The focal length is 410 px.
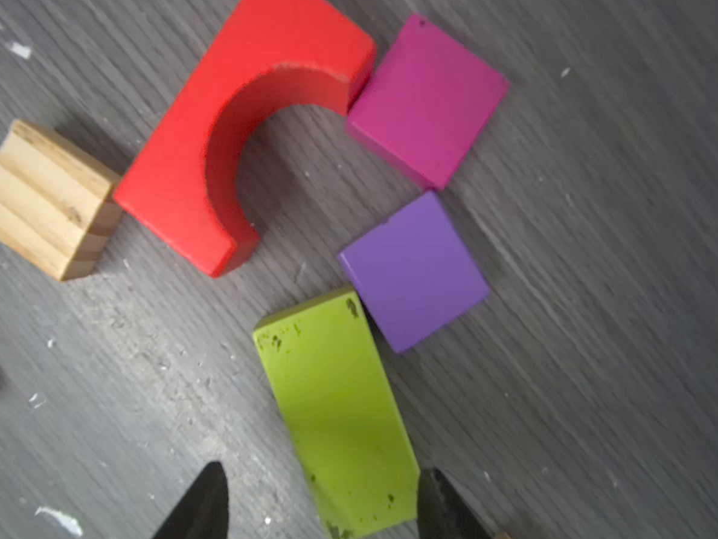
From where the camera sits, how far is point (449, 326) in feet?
0.405

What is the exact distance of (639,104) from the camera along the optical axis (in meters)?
0.120

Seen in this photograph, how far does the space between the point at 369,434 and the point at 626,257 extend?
0.289ft

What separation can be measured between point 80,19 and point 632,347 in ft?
0.603

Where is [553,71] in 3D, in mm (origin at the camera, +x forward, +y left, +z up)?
(117, -54, 52)

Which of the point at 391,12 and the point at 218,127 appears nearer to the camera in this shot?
the point at 218,127

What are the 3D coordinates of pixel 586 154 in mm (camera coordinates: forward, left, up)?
(121, -64, 31)

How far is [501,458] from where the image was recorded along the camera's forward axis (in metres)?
0.129

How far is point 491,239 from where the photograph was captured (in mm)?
121

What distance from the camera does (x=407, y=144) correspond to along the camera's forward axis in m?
0.102

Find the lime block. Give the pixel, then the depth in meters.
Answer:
(333, 403), 0.108 meters

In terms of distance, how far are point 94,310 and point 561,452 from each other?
146 millimetres

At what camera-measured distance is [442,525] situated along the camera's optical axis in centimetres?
7.6

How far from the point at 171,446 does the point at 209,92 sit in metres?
0.098

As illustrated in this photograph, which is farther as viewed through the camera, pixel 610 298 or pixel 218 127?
pixel 610 298

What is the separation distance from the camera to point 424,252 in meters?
0.105

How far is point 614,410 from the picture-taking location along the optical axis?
0.129m
